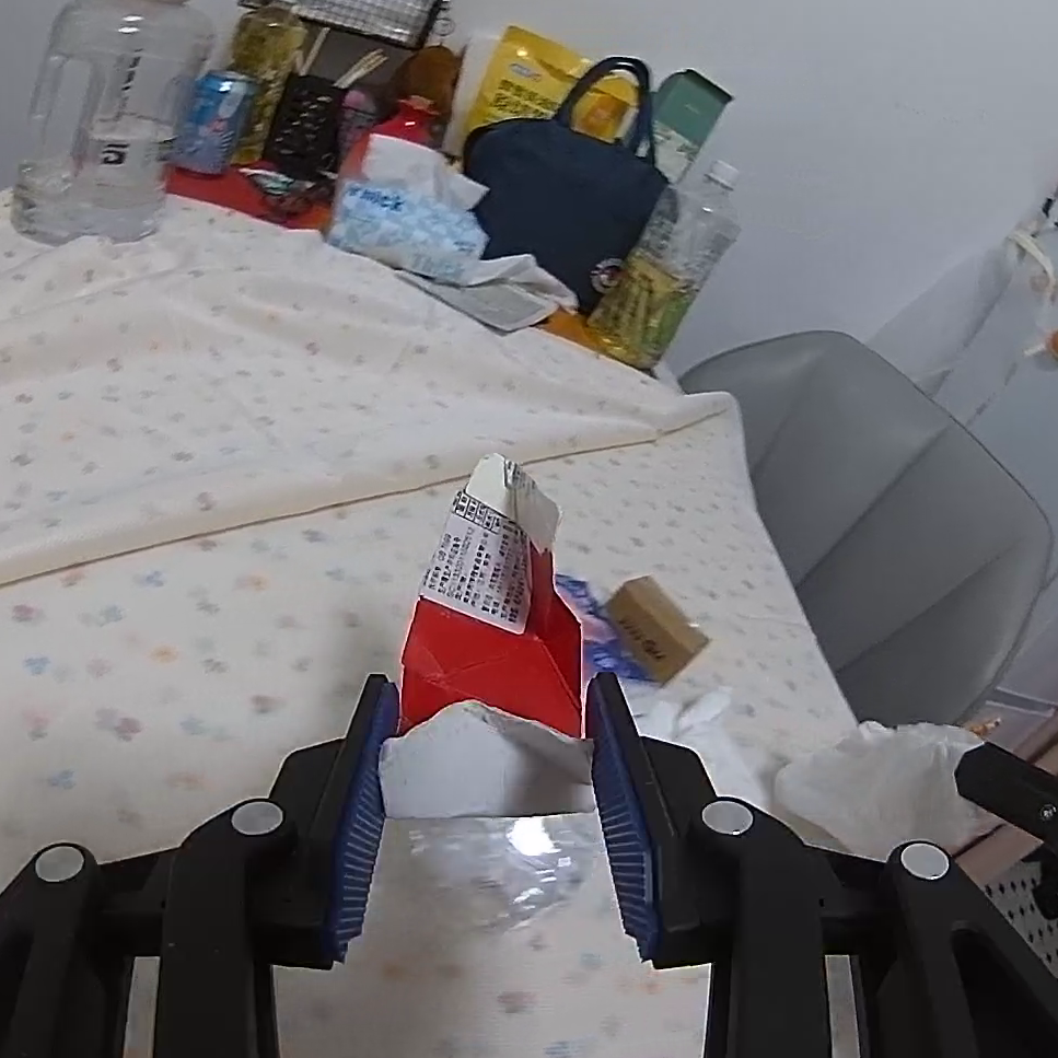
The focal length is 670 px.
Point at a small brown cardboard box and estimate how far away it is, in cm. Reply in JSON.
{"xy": [661, 640], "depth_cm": 28.7}
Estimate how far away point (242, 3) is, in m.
0.63
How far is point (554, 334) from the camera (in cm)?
63.8
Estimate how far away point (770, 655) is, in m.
0.36
